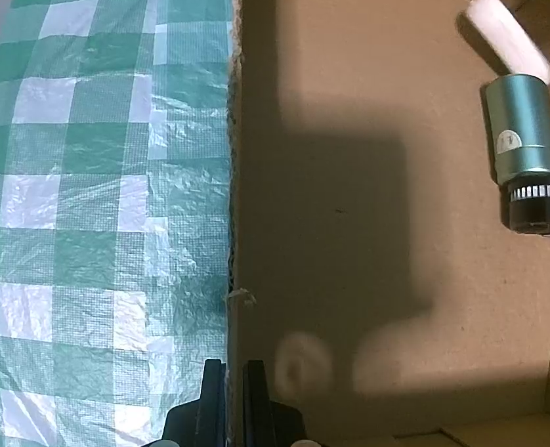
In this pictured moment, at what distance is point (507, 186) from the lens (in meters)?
0.211

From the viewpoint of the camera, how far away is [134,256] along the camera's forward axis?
190mm

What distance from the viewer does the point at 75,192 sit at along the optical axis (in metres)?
0.190

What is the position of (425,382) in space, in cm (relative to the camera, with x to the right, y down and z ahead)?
(8.6, 8.5, 20.1)

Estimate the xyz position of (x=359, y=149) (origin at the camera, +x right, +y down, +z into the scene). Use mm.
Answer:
(46, -40, 213)

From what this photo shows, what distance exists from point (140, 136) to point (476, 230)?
0.196m

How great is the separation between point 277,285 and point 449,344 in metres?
0.106

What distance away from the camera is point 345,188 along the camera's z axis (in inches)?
8.21

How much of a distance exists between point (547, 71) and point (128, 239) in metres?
0.269

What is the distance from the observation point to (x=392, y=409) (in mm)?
196

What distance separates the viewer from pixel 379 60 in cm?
22.4

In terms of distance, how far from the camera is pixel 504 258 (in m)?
0.219

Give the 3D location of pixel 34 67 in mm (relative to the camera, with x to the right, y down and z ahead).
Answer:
(-138, -97, 196)

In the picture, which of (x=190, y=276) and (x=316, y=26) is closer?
(x=190, y=276)

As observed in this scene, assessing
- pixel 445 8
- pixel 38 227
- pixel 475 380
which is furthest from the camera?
pixel 445 8

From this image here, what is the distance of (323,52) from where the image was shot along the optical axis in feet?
0.719

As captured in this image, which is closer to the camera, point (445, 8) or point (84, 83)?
point (84, 83)

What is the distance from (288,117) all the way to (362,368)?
136 mm

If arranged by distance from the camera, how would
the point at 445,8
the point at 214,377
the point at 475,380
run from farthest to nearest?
the point at 445,8
the point at 475,380
the point at 214,377

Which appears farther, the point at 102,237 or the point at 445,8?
the point at 445,8

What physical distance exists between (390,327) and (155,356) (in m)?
0.123

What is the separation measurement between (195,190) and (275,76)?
0.253 feet

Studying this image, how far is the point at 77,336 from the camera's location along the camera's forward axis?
0.590 feet
